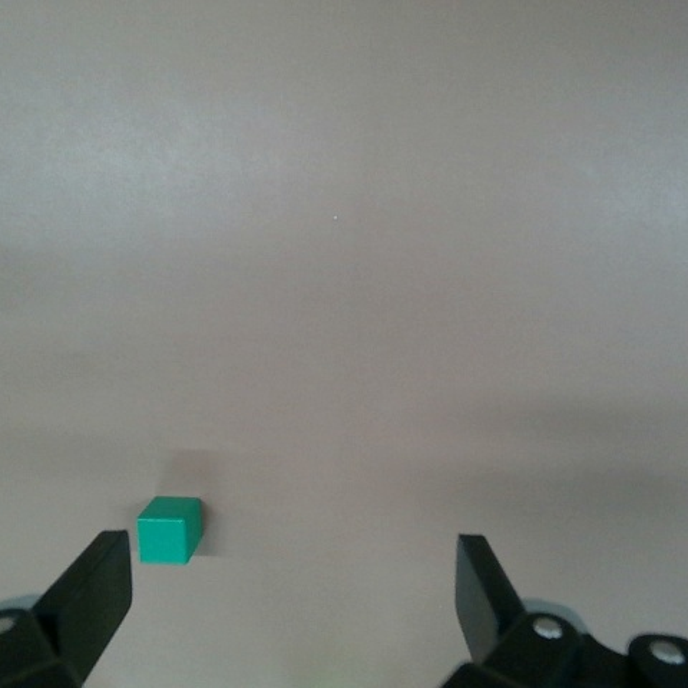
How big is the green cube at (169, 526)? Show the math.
Real size ≈ 6.5 cm
Opposite edges: (169, 496), (169, 562)
Apparent size = 562 - 496 = 66 px
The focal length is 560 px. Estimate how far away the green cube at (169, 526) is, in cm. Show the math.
Depth = focal length · real size / apparent size = 560 · 6.5 / 66 = 55.2 cm
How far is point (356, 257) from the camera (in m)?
0.535
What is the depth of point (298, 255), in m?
0.537
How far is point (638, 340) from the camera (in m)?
0.536
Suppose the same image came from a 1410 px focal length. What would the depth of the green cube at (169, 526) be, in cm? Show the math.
Depth = focal length · real size / apparent size = 1410 · 6.5 / 66 = 138.9 cm
